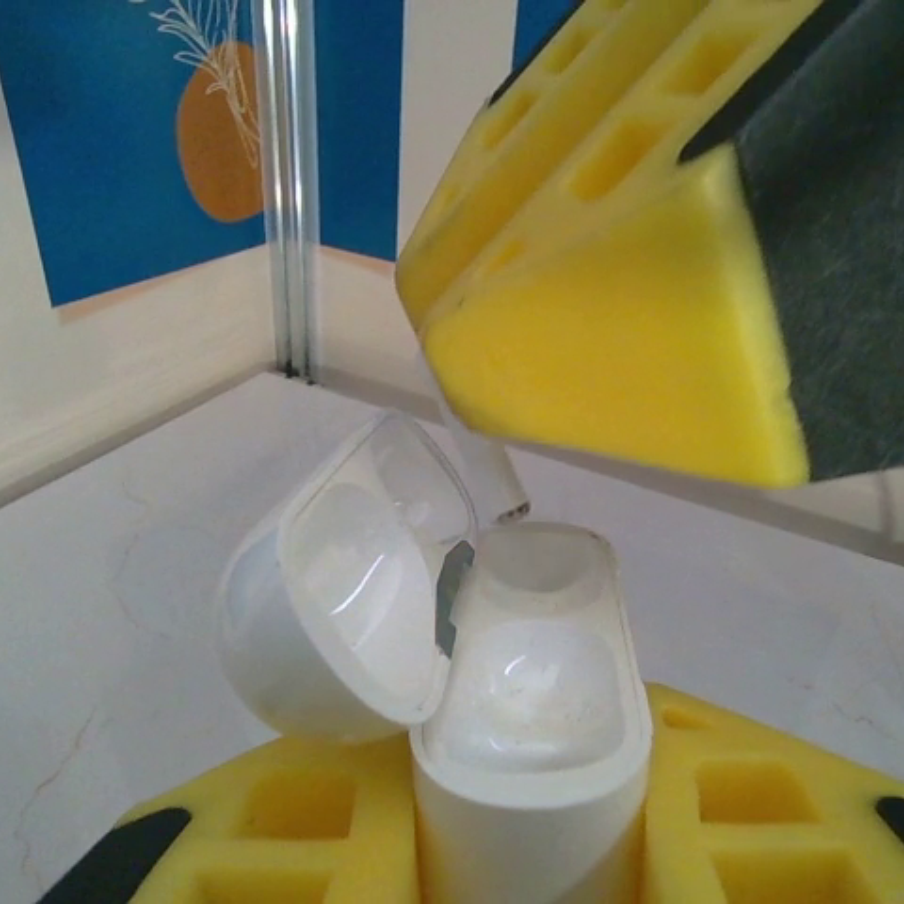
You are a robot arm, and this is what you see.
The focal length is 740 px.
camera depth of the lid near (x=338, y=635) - 0.069 meters.
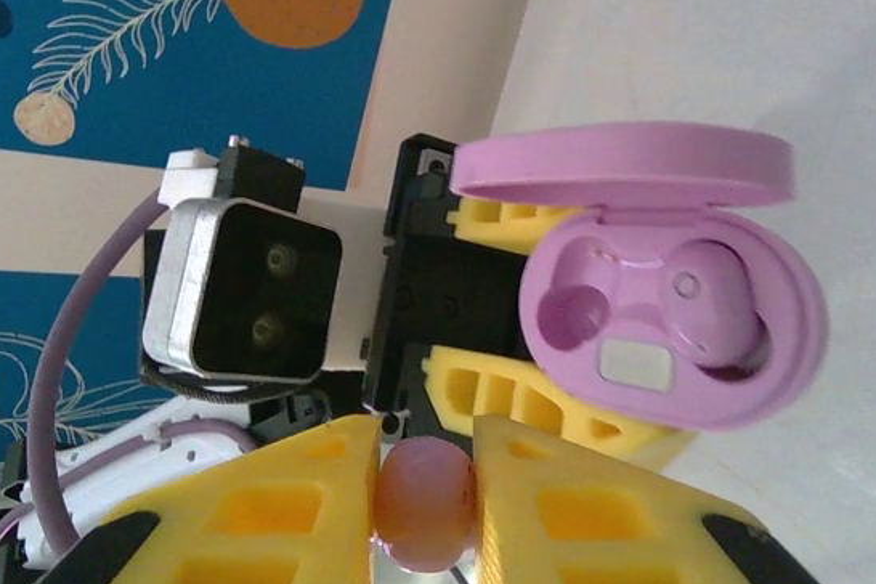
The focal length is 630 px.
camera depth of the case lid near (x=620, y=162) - 0.090 meters.
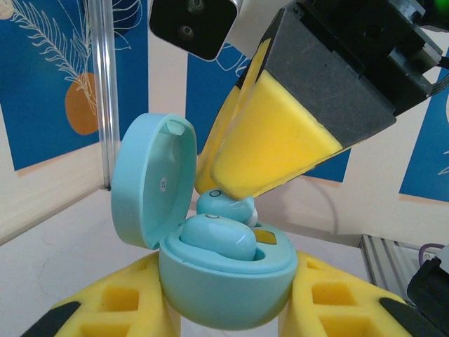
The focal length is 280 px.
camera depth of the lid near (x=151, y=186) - 0.098 meters.
